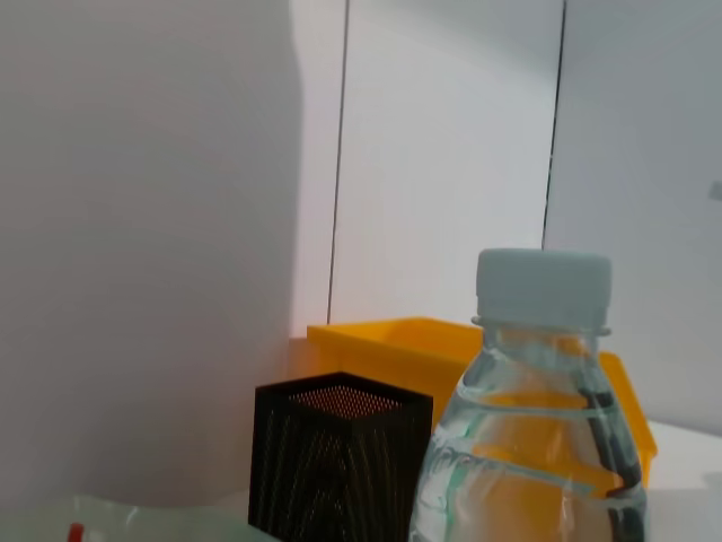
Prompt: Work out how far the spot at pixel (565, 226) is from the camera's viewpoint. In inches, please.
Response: Looking through the camera, the spot at pixel (565, 226) is about 33.1 inches away.

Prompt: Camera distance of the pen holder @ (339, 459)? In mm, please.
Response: Relative to the camera, the pen holder @ (339, 459) sits at a depth of 336 millimetres.

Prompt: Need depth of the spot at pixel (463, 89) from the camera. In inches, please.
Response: The estimated depth of the spot at pixel (463, 89) from the camera is 26.9 inches.

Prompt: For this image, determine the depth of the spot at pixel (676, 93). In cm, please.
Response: Relative to the camera, the spot at pixel (676, 93) sits at a depth of 76.8 centimetres.

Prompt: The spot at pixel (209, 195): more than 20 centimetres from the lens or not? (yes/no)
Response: Yes.

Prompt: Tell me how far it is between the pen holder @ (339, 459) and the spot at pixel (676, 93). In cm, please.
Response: The straight-line distance between the pen holder @ (339, 459) and the spot at pixel (676, 93) is 63.6 centimetres.

